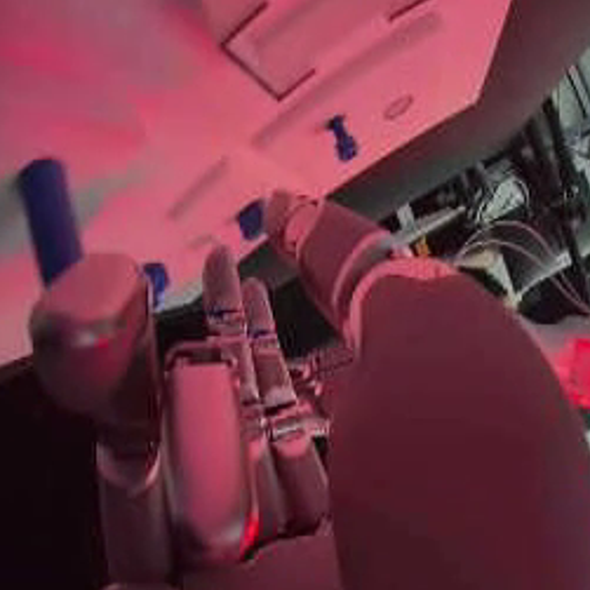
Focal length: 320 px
Operator: Give the depth of the spot at pixel x=111, y=196 relative to the camera. (in cm)
Robot: 14 centimetres.
Operator: Give the depth of the spot at pixel x=118, y=95 relative to the camera. (in cm)
Robot: 10 centimetres.
Operator: Give the depth of the spot at pixel x=588, y=130 relative to the camera. (in cm)
Robot: 96 centimetres.
Operator: Give the depth of the spot at pixel x=412, y=111 relative to the camera. (in cm)
Robot: 23 centimetres.
Operator: Give the depth of the spot at pixel x=212, y=12 relative to the camera. (in cm)
Robot: 9 centimetres.
